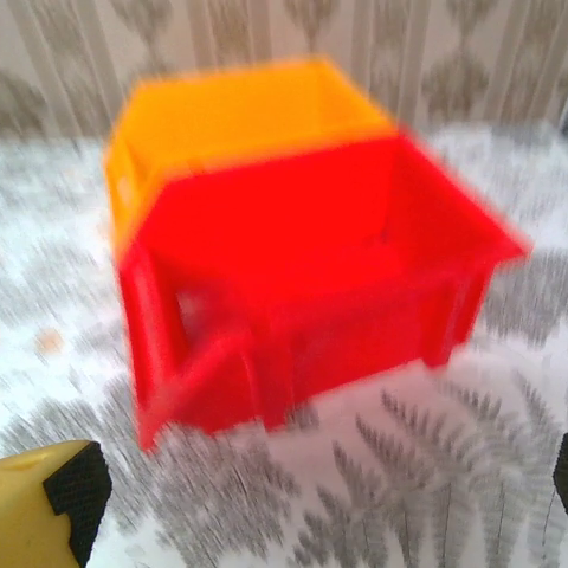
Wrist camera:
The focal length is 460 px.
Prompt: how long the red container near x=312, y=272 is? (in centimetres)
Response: around 18.8 centimeters

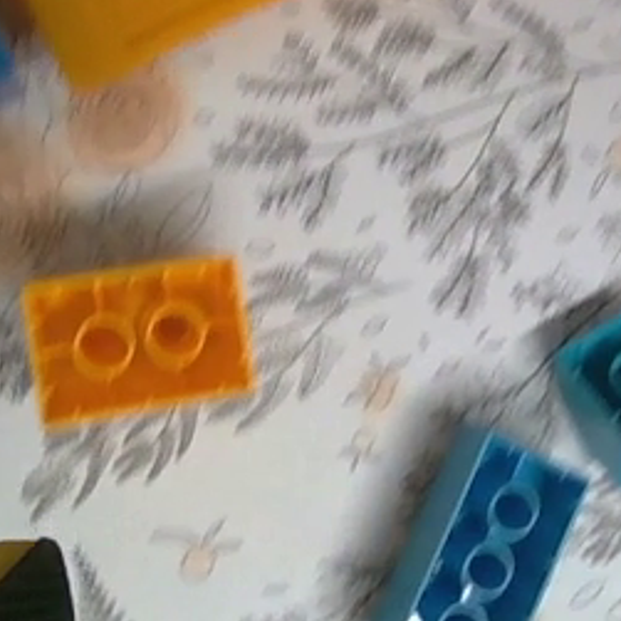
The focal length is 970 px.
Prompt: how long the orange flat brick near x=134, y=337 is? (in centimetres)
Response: around 4.8 centimeters

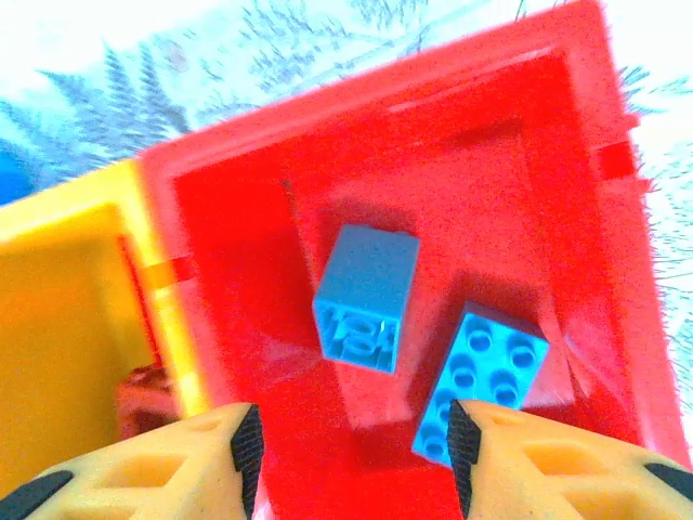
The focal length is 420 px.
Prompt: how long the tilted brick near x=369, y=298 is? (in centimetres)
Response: around 5.5 centimeters

